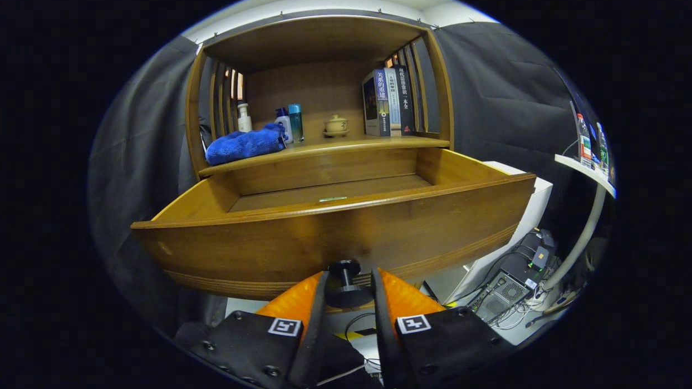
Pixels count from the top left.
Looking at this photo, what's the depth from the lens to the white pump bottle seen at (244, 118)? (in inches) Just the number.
18.8
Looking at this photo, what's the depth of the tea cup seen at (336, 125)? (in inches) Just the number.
22.6
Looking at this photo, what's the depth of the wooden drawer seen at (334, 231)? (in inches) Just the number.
5.2
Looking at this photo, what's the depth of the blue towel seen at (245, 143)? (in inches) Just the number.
12.5
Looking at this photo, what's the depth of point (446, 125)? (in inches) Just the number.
13.0
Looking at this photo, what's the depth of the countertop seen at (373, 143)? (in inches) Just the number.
13.2
